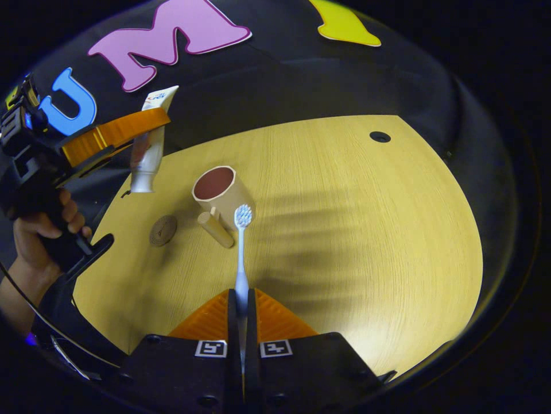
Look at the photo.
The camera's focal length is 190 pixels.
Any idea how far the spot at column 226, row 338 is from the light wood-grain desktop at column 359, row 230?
25.2 centimetres
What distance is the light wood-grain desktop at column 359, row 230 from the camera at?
26.5 centimetres
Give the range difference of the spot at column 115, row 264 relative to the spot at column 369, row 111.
-7.1 centimetres
